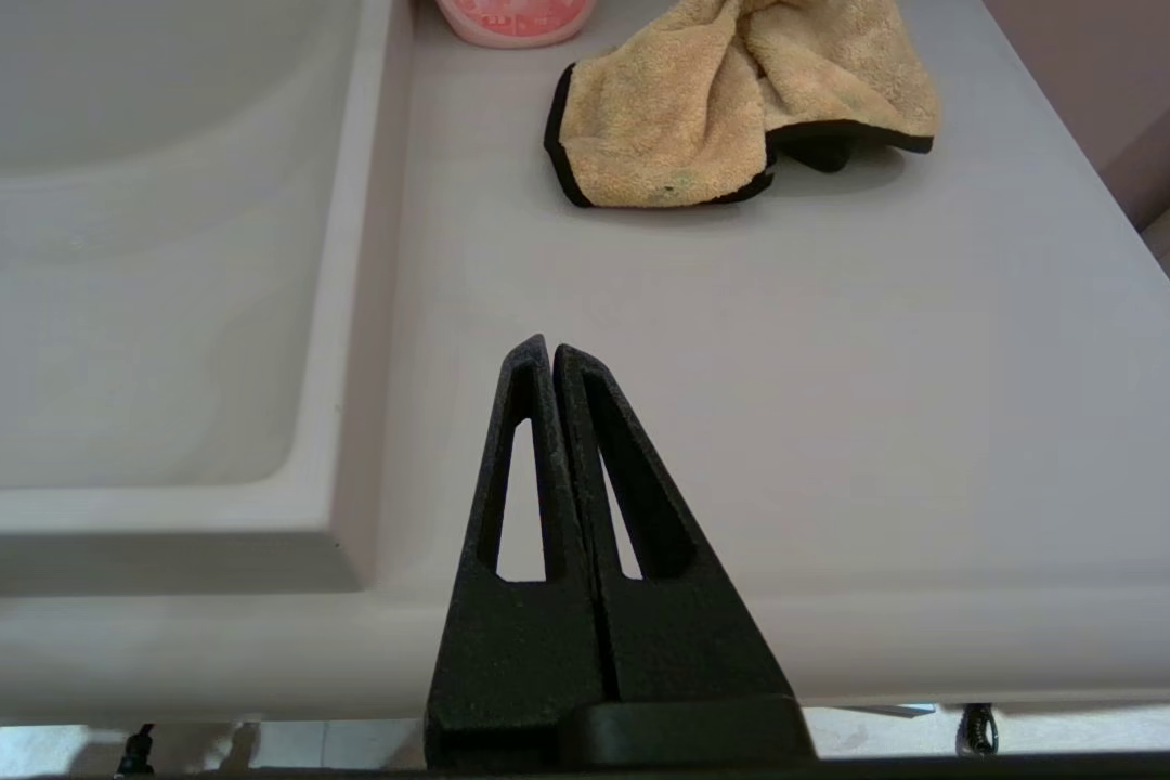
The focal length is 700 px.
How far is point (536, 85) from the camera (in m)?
0.39
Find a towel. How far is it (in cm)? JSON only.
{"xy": [731, 103], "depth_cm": 32.1}
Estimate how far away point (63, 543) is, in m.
0.20
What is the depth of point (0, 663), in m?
0.23
